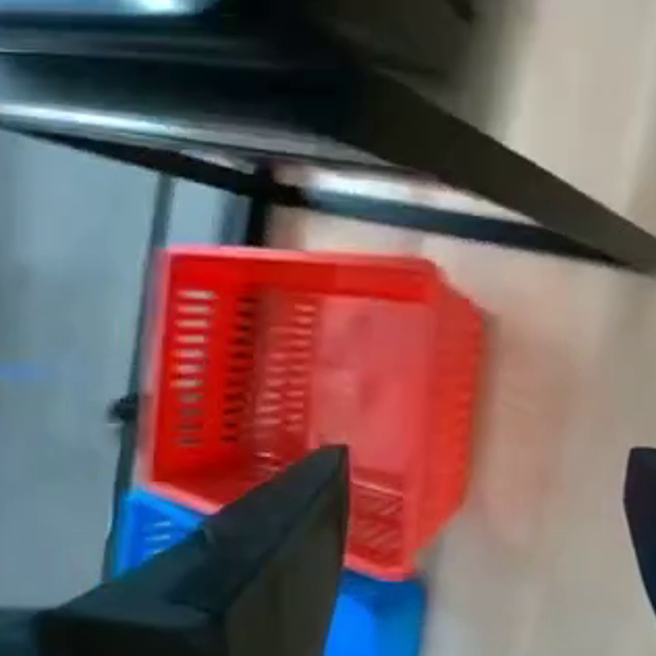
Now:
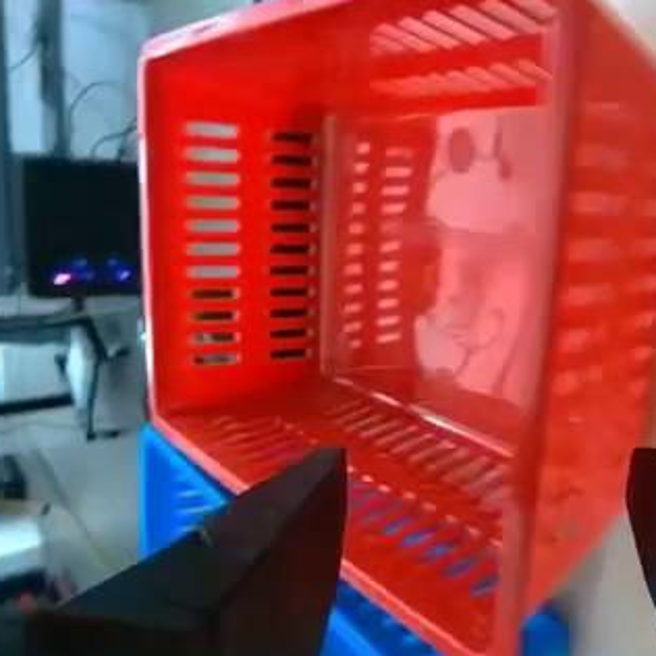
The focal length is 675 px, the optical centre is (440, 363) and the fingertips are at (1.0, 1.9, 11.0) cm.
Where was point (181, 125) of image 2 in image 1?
[183, 291]
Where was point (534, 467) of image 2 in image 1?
[424, 478]
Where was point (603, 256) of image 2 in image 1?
[447, 384]
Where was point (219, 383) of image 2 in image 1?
[192, 456]
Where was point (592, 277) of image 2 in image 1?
[443, 394]
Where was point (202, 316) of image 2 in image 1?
[184, 412]
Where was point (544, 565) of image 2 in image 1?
[425, 529]
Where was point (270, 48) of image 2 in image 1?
[253, 264]
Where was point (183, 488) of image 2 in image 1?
[159, 521]
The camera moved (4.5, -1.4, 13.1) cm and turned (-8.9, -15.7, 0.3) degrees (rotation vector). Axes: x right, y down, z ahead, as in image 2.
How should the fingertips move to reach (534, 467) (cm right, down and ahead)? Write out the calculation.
In image 1: (424, 478)
Lens distortion: small
Without the rotation = (424, 478) rotated by (8.9, 15.7, -0.3) degrees = (612, 373)
Parallax in y = 373 - 467 = -94 px
Pixels from centre = 373 - 363 = 10 px
Depth = (focal length · move down - pixels from centre · move ahead) / parallax = (675 · (-1.4) - 10 · 13.1) / (-94) = (-945 - 131) / (-94) = -1076 / (-94) = 11.4 cm
Right of the camera = (x - centre x) · depth / focal length = (534 - 440) · 11.4 / 675 = 1.6 cm
Down from the camera = (y - centre y) · depth / focal length = (467 - 363) · 11.4 / 675 = 1.8 cm
Offset = (right, down, depth) - fingertips = (1.6, 1.8, 11.4) - (1.0, 1.9, 11.0) = (0.6, -0.1, 0.4) cm
Between the fingers? maybe
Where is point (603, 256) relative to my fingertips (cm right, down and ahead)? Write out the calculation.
In image 1: (447, 384)
Lens distortion: small, but the shift is too small to rely on once the turn is undone
Depth ≈ 10.9 cm
Right of the camera = (x - centre x) · depth / focal length = (603 - 440) · 10.9 / 675 = 2.6 cm
Down from the camera = (y - centre y) · depth / focal length = (256 - 363) · 10.9 / 675 = -1.7 cm
Offset = (right, down, depth) - fingertips = (2.6, -1.7, 10.9) - (1.0, 1.9, 11.0) = (1.6, -3.6, -0.1) cm
Between the fingers? no
